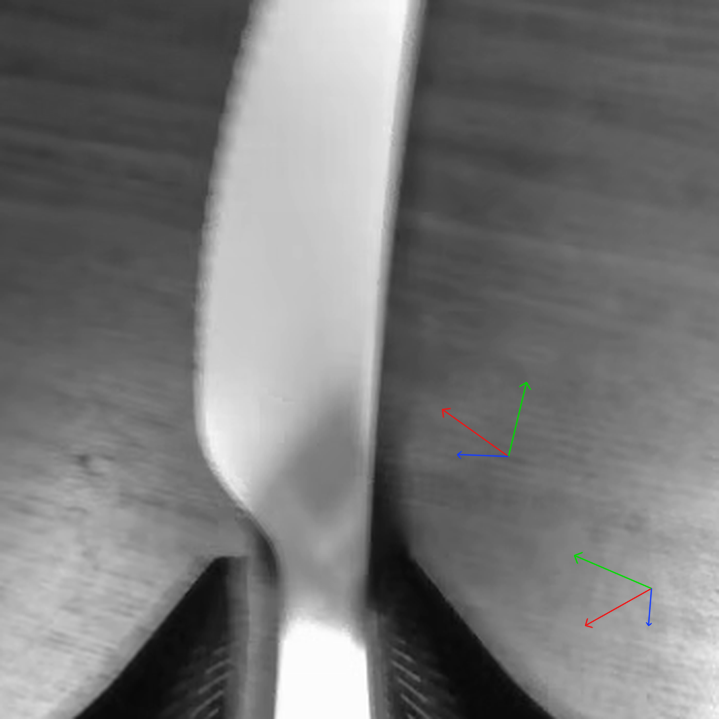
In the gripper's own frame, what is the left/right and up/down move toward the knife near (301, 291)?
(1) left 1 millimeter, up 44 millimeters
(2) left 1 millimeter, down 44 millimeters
1
